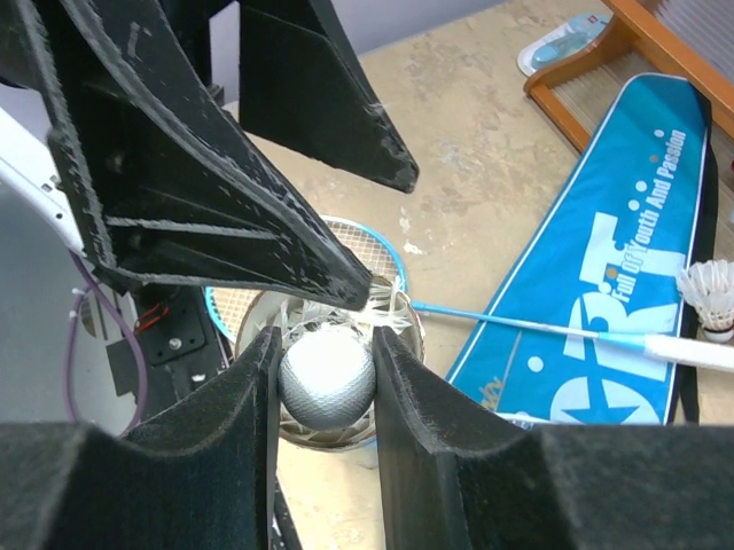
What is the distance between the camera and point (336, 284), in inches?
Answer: About 5.9 inches from the camera.
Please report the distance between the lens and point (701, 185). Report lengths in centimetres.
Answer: It's 59.1 centimetres away.
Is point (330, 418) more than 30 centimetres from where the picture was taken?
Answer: no
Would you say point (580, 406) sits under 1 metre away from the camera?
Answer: yes
